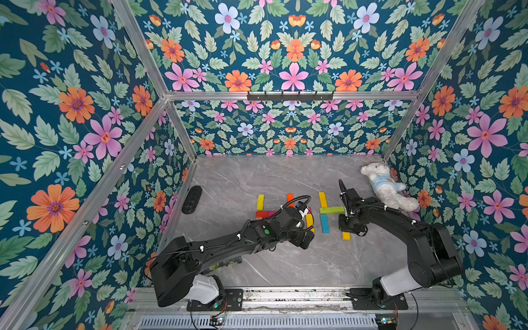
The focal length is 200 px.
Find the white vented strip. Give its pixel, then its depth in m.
(365, 319), 0.713 m
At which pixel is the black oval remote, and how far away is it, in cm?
(192, 200), 99.5 cm
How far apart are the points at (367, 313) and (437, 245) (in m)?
0.402
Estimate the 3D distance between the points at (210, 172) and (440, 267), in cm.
105.6
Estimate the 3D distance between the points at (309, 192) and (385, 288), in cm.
53.3
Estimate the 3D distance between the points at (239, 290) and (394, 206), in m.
0.734
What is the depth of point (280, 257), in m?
0.857
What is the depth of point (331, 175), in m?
1.142
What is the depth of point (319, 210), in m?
0.985
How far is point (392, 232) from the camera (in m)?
0.558
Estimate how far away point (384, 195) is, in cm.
93.1
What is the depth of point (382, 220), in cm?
58.2
